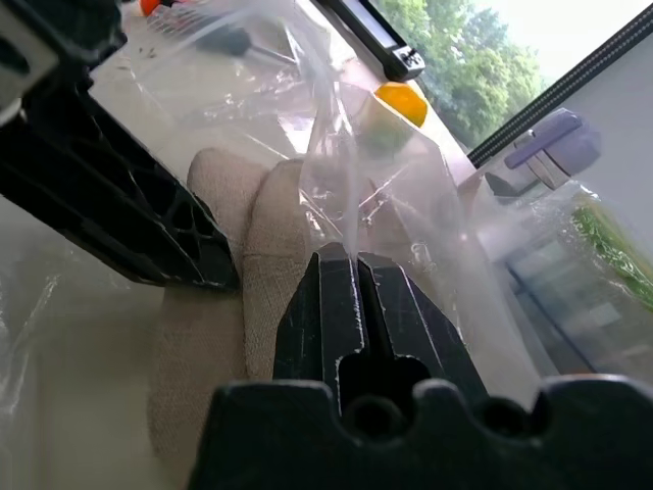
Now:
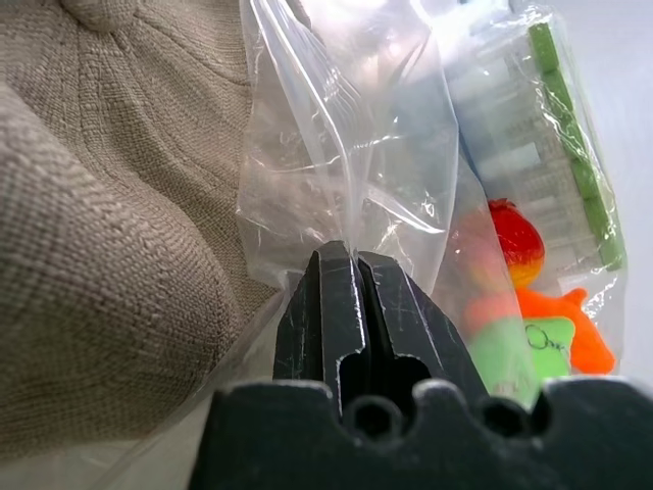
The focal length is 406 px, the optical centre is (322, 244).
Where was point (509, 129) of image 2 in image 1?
[579, 292]
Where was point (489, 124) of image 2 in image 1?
[559, 291]
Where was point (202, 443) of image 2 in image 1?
on the gripper
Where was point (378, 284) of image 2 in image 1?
on the gripper
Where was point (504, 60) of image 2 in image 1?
[556, 242]
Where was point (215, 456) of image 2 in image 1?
on the gripper
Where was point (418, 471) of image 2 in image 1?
on the gripper
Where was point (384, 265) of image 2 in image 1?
on the gripper
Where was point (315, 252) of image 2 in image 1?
on the gripper
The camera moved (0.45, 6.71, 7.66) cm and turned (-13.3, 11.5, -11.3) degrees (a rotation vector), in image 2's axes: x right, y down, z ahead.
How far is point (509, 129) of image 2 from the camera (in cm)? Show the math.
In image 1: (579, 292)
Lens distortion: small
With the camera's turn undone = (579, 292) rotated by (13.3, -11.5, 11.3) degrees = (471, 234)
Parallax in y = 234 - 129 = 105 px
Pixels from centre = 234 - 244 = -10 px
Depth = (focal length * move down - pixels from centre * move ahead) / parallax = (406 * 6.71 - (-10) * 7.66) / 105 = (2724.26 - (-76.6)) / 105 = 2800.86 / 105 = 26.7 cm
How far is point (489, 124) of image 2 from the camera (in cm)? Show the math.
In image 1: (559, 291)
Lens distortion: small
With the camera's turn undone = (559, 291) rotated by (13.3, -11.5, 11.3) degrees = (455, 230)
Parallax in y = 230 - 124 = 106 px
Pixels from centre = 230 - 244 = -14 px
Depth = (focal length * move down - pixels from centre * move ahead) / parallax = (406 * 6.71 - (-14) * 7.66) / 106 = (2724.26 - (-107.24)) / 106 = 2831.5 / 106 = 26.7 cm
